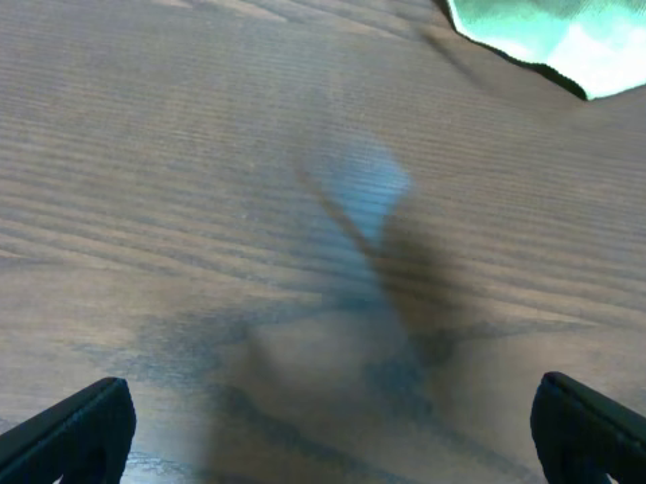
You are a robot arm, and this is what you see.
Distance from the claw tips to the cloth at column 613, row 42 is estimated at 318 mm.
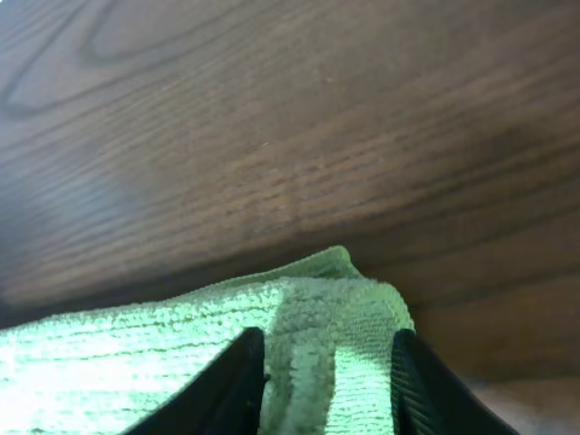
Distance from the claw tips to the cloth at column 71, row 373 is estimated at 131 mm.
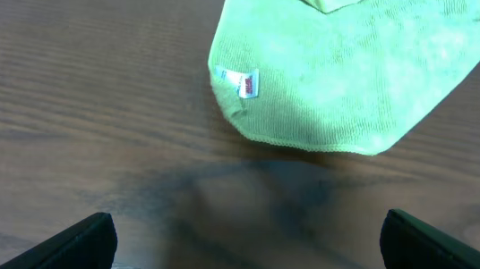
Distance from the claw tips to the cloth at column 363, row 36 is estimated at 218 mm.
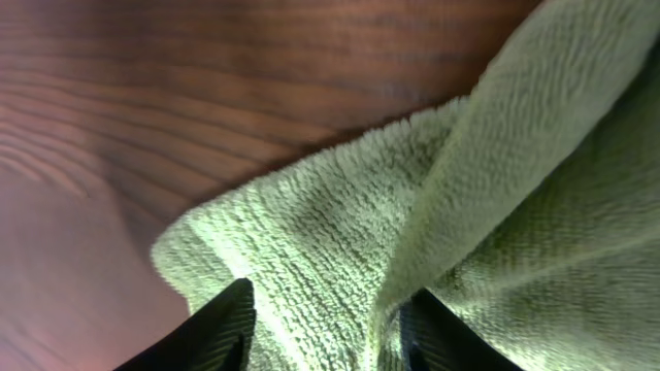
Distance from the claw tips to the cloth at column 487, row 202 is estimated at 51 mm.
